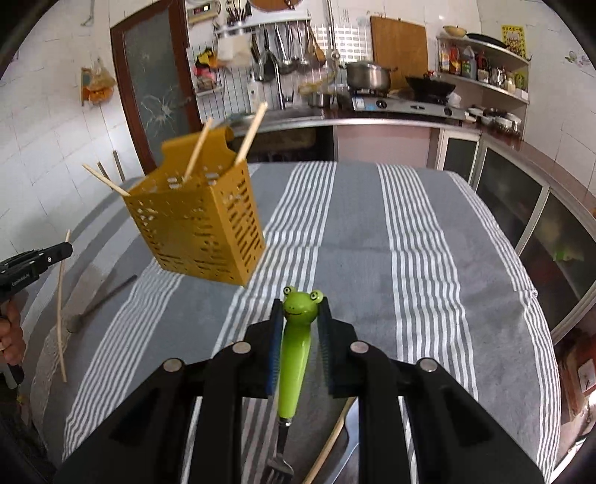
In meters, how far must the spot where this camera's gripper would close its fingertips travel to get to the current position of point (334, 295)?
0.119

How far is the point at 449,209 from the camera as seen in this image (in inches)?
12.88

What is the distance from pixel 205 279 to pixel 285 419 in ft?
0.688

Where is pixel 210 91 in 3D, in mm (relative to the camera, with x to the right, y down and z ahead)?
(-519, -897, 1053)

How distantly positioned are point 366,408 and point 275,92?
152.5 cm

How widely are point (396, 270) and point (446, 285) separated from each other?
0.215 ft

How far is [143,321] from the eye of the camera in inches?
9.07

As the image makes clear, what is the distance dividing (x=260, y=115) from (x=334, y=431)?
0.294 metres

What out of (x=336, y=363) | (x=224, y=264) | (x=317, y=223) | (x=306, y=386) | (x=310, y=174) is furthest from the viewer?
(x=310, y=174)

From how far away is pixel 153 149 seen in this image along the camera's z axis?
4.714 ft

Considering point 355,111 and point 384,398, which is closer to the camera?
point 384,398

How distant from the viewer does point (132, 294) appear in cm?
26.4

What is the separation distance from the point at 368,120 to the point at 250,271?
3.054 ft

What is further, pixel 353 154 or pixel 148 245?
pixel 353 154

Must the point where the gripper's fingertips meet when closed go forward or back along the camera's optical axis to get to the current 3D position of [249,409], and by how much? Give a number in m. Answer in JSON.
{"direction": "forward", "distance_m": 0.028}

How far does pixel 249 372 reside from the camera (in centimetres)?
7.1

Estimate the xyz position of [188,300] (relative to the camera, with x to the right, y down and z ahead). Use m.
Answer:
(-0.135, 0.069, 0.252)

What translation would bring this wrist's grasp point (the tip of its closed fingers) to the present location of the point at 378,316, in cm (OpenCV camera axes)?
(7.9, 3.6, 8.5)

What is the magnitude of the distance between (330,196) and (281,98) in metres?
1.130

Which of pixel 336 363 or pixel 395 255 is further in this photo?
pixel 395 255

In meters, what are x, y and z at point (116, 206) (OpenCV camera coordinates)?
(-0.508, -0.106, 0.484)

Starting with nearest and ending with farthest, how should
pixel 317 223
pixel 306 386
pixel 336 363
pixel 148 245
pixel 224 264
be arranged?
1. pixel 336 363
2. pixel 306 386
3. pixel 224 264
4. pixel 148 245
5. pixel 317 223

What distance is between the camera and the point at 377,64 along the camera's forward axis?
34.13 inches

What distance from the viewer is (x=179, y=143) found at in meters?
0.240

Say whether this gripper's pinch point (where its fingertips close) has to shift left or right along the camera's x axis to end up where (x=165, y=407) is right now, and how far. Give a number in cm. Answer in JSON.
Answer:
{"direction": "left", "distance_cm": 4.1}

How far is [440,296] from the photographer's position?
0.215 meters

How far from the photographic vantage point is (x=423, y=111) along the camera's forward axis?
902 millimetres
